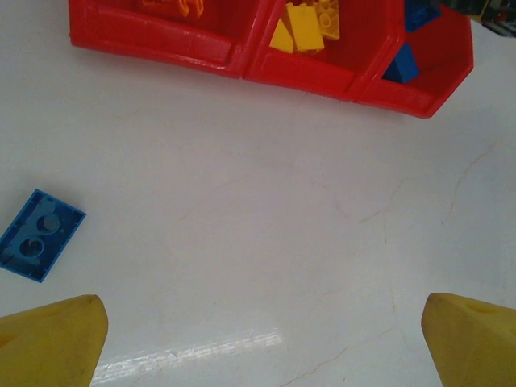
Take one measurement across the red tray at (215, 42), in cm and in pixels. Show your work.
Physical size ≈ 12.2 cm
Opposite edges: (71, 38), (258, 38)
Apparent size = 258 − 71 = 187 px
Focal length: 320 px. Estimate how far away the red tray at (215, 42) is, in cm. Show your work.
Depth = focal length × physical size ÷ apparent size = 320 × 12.2 ÷ 187 = 20.9 cm
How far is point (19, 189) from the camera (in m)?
0.20
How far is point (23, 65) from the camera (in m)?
0.21
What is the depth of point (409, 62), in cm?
34.6
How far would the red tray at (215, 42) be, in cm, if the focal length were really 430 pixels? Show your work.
Depth = focal length × physical size ÷ apparent size = 430 × 12.2 ÷ 187 = 28.1 cm
